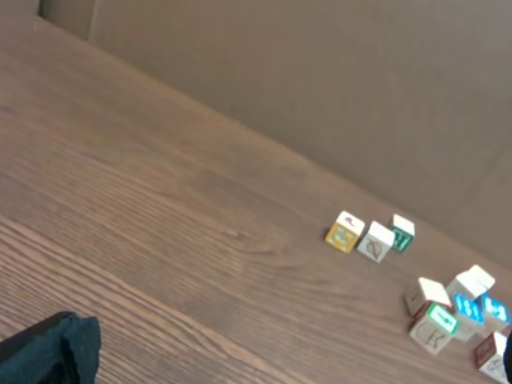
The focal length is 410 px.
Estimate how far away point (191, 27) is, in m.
0.637
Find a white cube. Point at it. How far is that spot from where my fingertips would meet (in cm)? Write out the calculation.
Where the fingertips would meet: at (282, 336), depth ≈ 9.5 cm
White cube: at (379, 236), depth ≈ 46.4 cm
Forward = object depth − fingertip depth = 46.4 − 9.5 = 36.9 cm
Right of the fingertips ≈ 10.6 cm
Down from the fingertips ≈ 1.7 cm
Total distance = √(forward² + right² + down²) = √(36.9² + 10.6² + 1.7²) = 38.4 cm
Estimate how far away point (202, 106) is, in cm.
63.0
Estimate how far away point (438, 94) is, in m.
0.568
